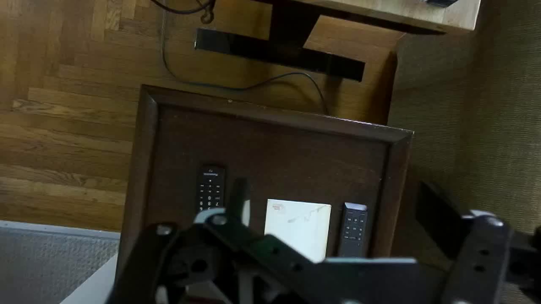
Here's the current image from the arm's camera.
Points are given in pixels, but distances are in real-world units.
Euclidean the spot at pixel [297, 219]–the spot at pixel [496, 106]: 17.4in
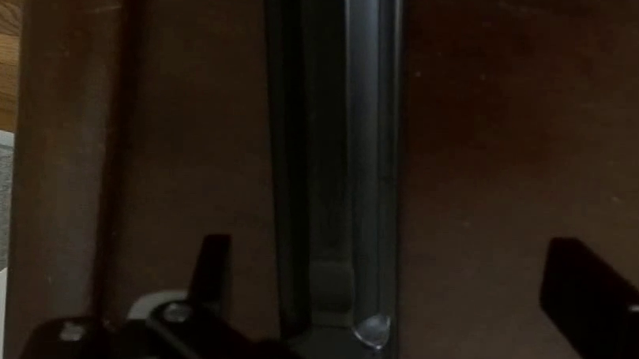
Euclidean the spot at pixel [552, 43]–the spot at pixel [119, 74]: 6.5in
